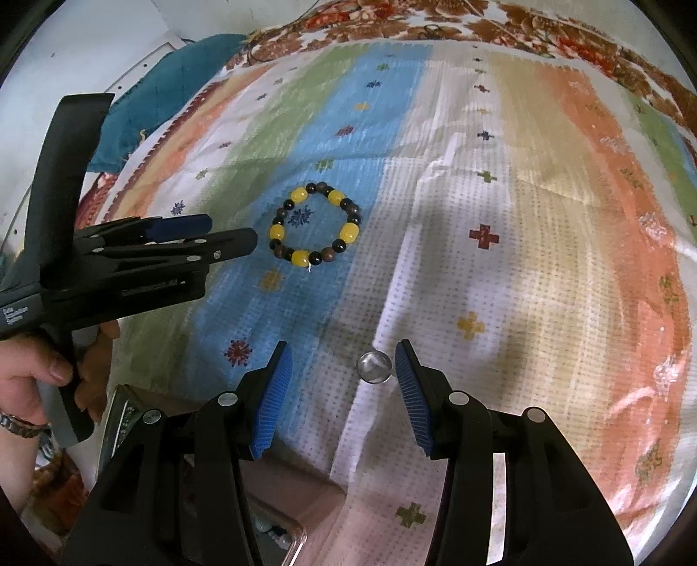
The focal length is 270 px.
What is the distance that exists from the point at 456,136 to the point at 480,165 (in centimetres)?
4.4

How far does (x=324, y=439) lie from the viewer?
138mm

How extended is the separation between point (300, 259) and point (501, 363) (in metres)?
0.15

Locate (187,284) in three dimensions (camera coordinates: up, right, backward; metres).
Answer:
(0.000, -0.073, -0.106)

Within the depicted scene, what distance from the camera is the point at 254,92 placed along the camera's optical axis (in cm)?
37.5

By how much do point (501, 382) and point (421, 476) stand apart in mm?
66

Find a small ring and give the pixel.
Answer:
(373, 367)

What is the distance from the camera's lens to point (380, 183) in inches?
7.90

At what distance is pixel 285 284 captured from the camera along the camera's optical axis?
189 millimetres

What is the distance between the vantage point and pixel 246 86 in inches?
16.13

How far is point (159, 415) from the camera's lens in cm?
6.2

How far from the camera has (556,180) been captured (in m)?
0.16

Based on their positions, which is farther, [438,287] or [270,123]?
[270,123]

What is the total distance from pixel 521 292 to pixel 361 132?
20.9cm

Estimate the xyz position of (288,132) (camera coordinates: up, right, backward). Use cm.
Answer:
(18.2, -7.1, -27.7)

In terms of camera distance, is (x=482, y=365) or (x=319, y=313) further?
(x=319, y=313)

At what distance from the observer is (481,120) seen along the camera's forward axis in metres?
0.21

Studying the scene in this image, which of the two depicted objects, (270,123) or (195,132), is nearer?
(270,123)
